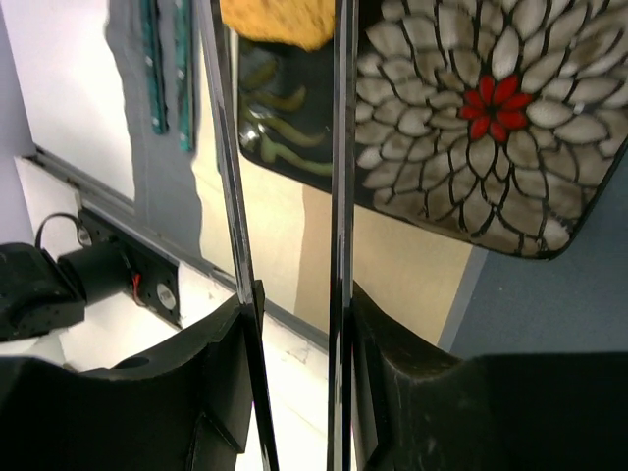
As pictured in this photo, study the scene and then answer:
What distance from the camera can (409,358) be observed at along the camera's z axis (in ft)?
0.25

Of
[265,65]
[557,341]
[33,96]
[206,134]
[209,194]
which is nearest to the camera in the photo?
[557,341]

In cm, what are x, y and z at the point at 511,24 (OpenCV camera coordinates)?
(7.8, -8.5, 15.2)

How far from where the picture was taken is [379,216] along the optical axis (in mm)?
221

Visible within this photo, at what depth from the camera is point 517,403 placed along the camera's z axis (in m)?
0.03

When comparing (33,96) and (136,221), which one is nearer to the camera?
(136,221)

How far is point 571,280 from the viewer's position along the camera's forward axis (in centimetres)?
17.3

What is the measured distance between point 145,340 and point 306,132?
41.4 centimetres

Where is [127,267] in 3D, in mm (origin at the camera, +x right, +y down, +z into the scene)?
(-207, 32, 424)

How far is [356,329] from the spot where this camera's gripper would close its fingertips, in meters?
0.05

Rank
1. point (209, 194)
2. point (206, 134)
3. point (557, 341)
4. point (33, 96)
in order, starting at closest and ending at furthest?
point (557, 341) → point (206, 134) → point (209, 194) → point (33, 96)

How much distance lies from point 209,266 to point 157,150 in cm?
11.1

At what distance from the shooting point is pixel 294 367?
0.33 metres

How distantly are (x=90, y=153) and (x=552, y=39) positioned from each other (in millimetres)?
433

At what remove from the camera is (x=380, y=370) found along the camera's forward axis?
0.07 m

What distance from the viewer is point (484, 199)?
0.568 ft

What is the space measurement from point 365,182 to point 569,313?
11.6 cm

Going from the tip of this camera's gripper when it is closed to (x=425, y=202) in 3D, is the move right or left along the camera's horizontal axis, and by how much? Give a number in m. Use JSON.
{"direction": "right", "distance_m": 0.058}

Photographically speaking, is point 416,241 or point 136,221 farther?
point 136,221

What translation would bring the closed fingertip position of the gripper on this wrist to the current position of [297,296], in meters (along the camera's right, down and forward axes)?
(-0.008, 0.025, 0.142)

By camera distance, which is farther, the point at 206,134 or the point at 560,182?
the point at 206,134

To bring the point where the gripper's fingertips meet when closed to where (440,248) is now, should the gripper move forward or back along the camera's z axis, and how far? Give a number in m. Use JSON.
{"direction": "forward", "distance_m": 0.057}

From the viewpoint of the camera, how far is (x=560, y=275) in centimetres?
17.5

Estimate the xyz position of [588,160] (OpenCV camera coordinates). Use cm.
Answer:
(10.1, -2.9, 14.3)

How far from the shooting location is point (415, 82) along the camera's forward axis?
0.18 metres

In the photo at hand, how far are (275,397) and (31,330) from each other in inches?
9.10

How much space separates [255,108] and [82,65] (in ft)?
0.81
